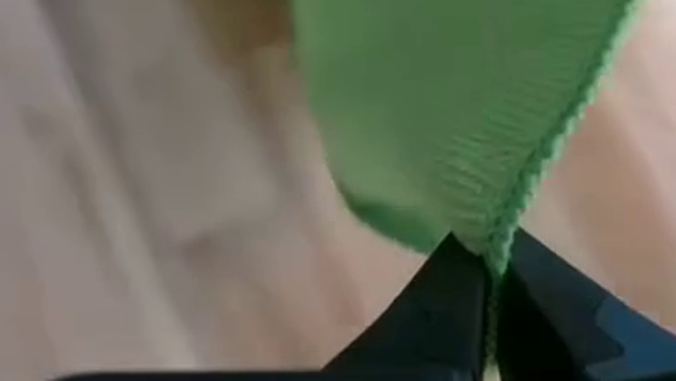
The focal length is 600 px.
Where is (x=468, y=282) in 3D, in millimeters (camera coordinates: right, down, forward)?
(17, 12, 78)

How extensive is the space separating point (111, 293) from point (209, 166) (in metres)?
0.049

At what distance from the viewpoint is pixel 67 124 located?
0.688ft

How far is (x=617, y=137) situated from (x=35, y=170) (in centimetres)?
19.8

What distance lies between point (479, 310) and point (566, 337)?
12 mm

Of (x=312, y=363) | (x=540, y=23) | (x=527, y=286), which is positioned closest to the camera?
(x=527, y=286)

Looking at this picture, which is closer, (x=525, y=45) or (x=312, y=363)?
(x=525, y=45)

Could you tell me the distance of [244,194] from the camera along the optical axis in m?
0.205

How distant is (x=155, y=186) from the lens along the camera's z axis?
8.11 inches

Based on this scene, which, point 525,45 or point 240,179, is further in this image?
point 240,179

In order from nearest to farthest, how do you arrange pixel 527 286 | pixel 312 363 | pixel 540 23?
1. pixel 527 286
2. pixel 540 23
3. pixel 312 363

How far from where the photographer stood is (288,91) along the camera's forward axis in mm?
208

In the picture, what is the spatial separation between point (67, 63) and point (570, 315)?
19.6 centimetres

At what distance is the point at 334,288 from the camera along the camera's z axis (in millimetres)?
200

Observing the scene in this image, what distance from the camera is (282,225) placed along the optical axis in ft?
0.666

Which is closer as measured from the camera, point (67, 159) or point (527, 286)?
point (527, 286)

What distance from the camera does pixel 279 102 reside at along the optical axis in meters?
0.208

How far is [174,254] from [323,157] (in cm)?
5.7

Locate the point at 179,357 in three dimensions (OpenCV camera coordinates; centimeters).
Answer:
(-4.8, 5.2, 19.9)

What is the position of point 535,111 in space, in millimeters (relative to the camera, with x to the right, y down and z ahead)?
(35, -14, 103)

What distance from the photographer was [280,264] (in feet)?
0.661

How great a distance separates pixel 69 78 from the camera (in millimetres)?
212
